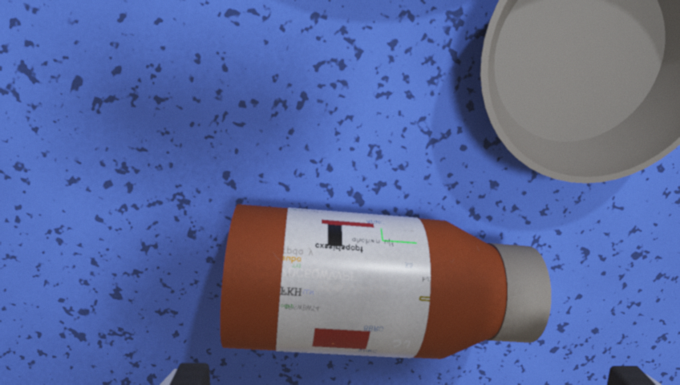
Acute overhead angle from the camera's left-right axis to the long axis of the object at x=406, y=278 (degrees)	6
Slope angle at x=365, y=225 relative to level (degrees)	78
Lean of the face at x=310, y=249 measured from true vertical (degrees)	40
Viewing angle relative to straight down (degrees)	19
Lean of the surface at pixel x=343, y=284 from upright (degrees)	63
